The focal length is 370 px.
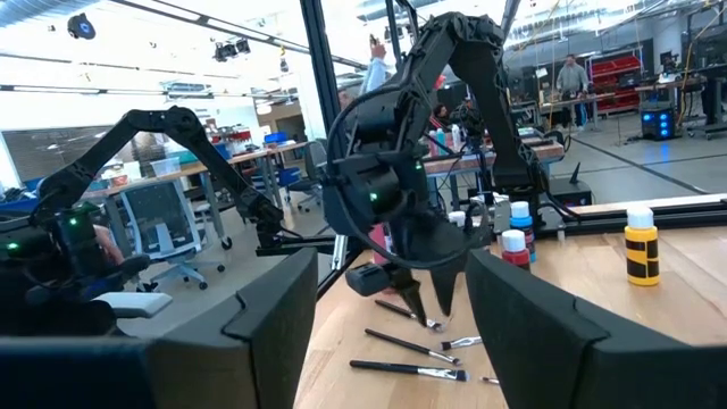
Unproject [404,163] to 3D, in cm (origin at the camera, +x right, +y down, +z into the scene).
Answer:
(4.3, -3.9, 37.2)

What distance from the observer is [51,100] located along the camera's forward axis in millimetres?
3922

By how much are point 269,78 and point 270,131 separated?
2.397 ft

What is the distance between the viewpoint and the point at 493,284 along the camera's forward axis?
0.089 m

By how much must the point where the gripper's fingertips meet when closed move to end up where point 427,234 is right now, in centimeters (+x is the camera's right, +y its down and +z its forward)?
(5.9, 1.6, 28.3)

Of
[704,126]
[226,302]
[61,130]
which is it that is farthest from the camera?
[704,126]

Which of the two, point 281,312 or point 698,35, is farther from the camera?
point 698,35

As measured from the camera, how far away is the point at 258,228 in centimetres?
93.4

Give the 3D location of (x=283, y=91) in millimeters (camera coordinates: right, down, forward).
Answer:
(-1121, -1573, 5247)

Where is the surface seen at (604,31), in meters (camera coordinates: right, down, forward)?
(3.204, -2.250, 4.819)

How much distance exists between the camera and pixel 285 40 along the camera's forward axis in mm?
4951

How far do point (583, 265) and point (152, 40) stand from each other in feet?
17.641

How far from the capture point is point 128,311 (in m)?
0.796

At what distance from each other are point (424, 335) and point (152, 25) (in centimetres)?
539.0

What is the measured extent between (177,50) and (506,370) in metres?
5.588

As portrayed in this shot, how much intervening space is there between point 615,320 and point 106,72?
17.786 ft

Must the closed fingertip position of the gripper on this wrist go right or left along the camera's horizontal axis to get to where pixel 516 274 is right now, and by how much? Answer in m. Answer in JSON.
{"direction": "right", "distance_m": 0.026}

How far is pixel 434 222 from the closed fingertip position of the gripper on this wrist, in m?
0.293

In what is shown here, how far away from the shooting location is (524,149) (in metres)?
0.654

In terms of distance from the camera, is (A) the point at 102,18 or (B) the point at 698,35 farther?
(B) the point at 698,35

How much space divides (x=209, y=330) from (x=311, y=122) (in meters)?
5.464

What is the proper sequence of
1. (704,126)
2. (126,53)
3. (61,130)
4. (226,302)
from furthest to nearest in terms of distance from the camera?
(704,126) → (126,53) → (61,130) → (226,302)

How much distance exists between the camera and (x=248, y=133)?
514.9cm

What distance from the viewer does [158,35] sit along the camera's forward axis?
14.993ft

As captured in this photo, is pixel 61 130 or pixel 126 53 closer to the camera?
pixel 61 130

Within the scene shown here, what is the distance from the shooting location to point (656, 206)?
697 mm

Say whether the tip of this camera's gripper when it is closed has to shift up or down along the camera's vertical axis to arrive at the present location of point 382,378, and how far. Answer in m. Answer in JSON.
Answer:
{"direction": "down", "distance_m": 0.173}
